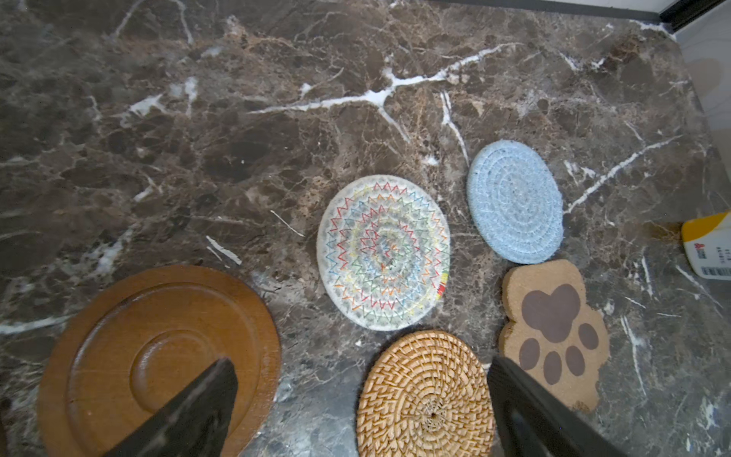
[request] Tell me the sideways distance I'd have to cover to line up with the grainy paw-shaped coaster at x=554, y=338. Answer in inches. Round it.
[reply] 7 in to the right
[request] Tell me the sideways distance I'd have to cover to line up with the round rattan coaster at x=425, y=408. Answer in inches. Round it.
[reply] 2 in to the right
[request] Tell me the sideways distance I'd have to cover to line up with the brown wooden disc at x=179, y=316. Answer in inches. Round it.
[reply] 4 in to the left
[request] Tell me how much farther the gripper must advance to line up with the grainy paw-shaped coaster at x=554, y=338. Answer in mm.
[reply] About 93 mm
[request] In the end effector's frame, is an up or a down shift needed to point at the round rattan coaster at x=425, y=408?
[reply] Down
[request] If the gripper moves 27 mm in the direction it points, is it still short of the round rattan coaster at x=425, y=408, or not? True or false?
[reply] True
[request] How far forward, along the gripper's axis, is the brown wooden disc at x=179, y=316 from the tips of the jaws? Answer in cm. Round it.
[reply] About 5 cm
